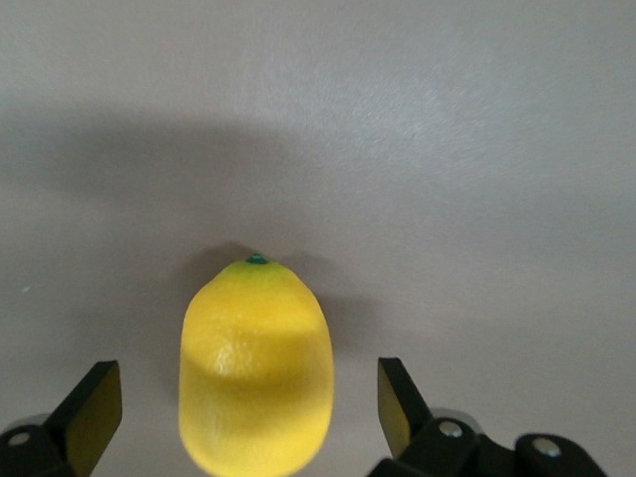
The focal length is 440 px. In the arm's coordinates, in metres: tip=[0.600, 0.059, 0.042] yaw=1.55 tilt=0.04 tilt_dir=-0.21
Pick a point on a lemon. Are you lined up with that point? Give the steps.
Lemon: at (256, 364)
Where the gripper would land: (249, 366)
Error right in the image ≈ 0.003 m
Error up in the image ≈ 0.010 m
Image right, in the arm's axes = (cos(yaw), sin(yaw)) = (cos(1.55), sin(1.55)) = (0.021, 1.000)
Image up, in the arm's axes = (-sin(yaw), cos(yaw)) = (-1.000, 0.021)
Move = error right × image right + error up × image up = 0.003 × (0.021, 1.000) + 0.010 × (-1.000, 0.021) = (-0.010, 0.003) m
Target = tip + move = (0.600, 0.059) + (-0.010, 0.003) = (0.590, 0.062) m
Distance to move = √((-0.010)² + 0.003²) = 0.010 m
Lined up (within 0.02 m)? 0.010 < 0.02, so yes
